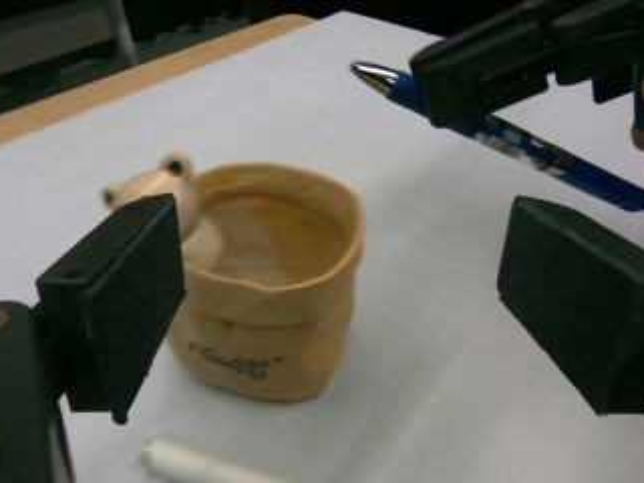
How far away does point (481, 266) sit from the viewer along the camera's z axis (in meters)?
0.247

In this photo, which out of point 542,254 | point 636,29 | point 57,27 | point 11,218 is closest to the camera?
point 542,254

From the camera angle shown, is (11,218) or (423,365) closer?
(423,365)

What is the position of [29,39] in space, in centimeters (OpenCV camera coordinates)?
(-97.0, -67.1, 141.0)

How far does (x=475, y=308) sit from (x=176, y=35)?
239.6 cm

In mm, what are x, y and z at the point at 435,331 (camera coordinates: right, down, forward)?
(56, 44, 216)

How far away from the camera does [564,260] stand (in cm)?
8.4

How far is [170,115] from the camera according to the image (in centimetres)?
36.7

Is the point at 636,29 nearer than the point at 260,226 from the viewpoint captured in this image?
Yes

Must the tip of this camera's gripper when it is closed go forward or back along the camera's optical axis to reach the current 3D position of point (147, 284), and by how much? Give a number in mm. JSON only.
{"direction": "back", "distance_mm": 25}

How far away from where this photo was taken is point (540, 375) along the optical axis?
0.199m

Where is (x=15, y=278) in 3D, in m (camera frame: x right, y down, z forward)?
(-0.171, 0.021, 0.237)

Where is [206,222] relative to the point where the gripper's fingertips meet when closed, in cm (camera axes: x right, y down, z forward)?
(-4.6, -0.9, 3.6)

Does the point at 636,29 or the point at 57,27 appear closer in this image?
the point at 636,29

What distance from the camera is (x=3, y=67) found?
1.399 meters

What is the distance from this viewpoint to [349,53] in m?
0.463

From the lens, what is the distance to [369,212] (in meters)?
0.280

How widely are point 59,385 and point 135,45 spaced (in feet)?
7.843

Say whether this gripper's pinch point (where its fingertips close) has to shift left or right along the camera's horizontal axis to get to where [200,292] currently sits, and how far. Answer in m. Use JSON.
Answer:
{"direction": "left", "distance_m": 0.047}

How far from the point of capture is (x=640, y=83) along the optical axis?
146 millimetres

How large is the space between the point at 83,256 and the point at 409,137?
0.303m

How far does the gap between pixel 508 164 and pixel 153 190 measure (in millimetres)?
267

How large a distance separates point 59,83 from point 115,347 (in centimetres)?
210.9

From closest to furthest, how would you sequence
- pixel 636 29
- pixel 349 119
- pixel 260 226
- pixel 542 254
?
pixel 542 254, pixel 636 29, pixel 260 226, pixel 349 119

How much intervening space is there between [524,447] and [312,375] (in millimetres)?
90

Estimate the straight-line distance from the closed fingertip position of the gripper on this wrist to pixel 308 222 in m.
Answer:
0.082

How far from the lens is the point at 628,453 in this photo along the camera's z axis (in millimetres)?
175
